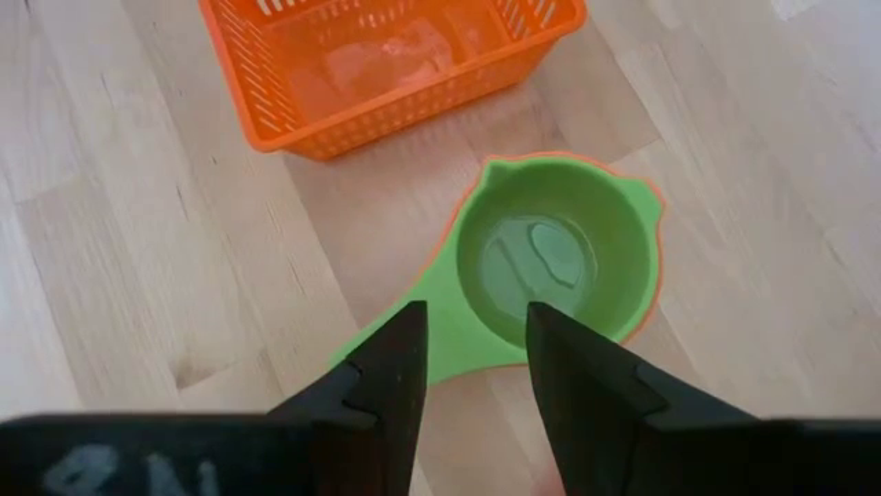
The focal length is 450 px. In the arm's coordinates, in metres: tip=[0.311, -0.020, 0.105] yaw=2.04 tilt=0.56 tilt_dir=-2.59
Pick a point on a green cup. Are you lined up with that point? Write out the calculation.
Green cup: at (559, 262)
Spot straight below the gripper: (476, 327)
Error right in the picture ≈ 0.041 m
Error up in the picture ≈ 0.032 m
Picture right, in the arm's axes = (cos(yaw), sin(yaw)) = (cos(2.04), sin(2.04)) = (-0.452, 0.892)
Picture up, in the arm's axes = (-sin(yaw), cos(yaw)) = (-0.892, -0.452)
Move = error right · picture right + error up · picture up = 0.041 · (-0.452, 0.892) + 0.032 · (-0.892, -0.452) = (-0.047, 0.022) m
Goal = tip + move = (0.311, -0.020) + (-0.047, 0.022) = (0.264, 0.002) m
Distance to move = √((-0.047)² + 0.022²) = 0.052 m
Lined up (within 0.02 m)? 0.052 ≥ 0.02, so no
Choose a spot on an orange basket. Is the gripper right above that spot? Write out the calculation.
Orange basket: at (399, 62)
Spot straight below the gripper: (476, 327)
Error right in the picture ≈ -0.039 m
Error up in the picture ≈ 0.146 m
Picture right, in the arm's axes = (cos(yaw), sin(yaw)) = (cos(2.04), sin(2.04)) = (-0.452, 0.892)
Picture up, in the arm's axes = (-sin(yaw), cos(yaw)) = (-0.892, -0.452)
Move = error right · picture right + error up · picture up = -0.039 · (-0.452, 0.892) + 0.146 · (-0.892, -0.452) = (-0.113, -0.101) m
Goal = tip + move = (0.311, -0.020) + (-0.113, -0.101) = (0.198, -0.121) m
Distance to move = √((-0.113)² + (-0.101)²) = 0.152 m
Lined up (within 0.02 m)? 0.152 ≥ 0.02, so no
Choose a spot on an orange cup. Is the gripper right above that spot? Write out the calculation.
Orange cup: at (654, 265)
Spot straight below the gripper: (476, 327)
Error right in the picture ≈ 0.068 m
Error up in the picture ≈ 0.024 m
Picture right, in the arm's axes = (cos(yaw), sin(yaw)) = (cos(2.04), sin(2.04)) = (-0.452, 0.892)
Picture up, in the arm's axes = (-sin(yaw), cos(yaw)) = (-0.892, -0.452)
Move = error right · picture right + error up · picture up = 0.068 · (-0.452, 0.892) + 0.024 · (-0.892, -0.452) = (-0.052, 0.050) m
Goal = tip + move = (0.311, -0.020) + (-0.052, 0.050) = (0.259, 0.030) m
Distance to move = √((-0.052)² + 0.050²) = 0.072 m
Lined up (within 0.02 m)? 0.072 ≥ 0.02, so no
